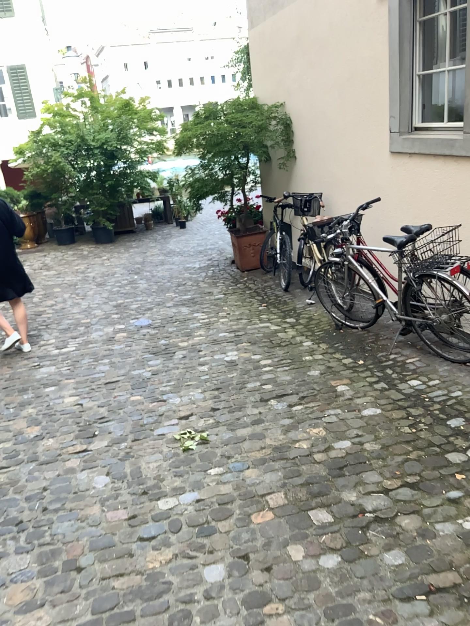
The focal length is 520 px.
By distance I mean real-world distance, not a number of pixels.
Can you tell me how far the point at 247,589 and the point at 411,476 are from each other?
1002 millimetres

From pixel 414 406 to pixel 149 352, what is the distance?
2310 millimetres

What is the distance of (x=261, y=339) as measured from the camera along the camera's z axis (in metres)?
4.61

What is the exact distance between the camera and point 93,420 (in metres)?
3.37

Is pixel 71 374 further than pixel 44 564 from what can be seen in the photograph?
Yes

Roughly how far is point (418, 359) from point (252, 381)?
122 centimetres

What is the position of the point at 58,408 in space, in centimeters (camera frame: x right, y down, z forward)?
(-120, 70, 360)

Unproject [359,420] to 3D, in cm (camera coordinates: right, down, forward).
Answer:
(73, 67, 305)

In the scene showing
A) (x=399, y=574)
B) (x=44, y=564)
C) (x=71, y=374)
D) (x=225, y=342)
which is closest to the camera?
(x=399, y=574)

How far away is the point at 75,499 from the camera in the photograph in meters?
2.56

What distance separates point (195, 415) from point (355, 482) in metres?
1.18

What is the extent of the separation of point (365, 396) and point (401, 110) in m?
2.39

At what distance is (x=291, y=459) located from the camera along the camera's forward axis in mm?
2717

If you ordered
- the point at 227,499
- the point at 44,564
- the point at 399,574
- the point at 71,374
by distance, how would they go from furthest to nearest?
the point at 71,374 > the point at 227,499 > the point at 44,564 > the point at 399,574

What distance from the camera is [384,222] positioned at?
4.82 metres

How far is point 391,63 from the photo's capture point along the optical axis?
4.27 meters

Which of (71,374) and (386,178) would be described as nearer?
(71,374)

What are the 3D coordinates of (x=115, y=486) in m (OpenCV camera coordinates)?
(-0.60, 0.91, 2.63)

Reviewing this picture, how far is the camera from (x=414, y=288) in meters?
3.82

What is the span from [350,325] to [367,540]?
2.66 m

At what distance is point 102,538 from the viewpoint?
227 cm

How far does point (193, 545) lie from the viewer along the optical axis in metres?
2.16
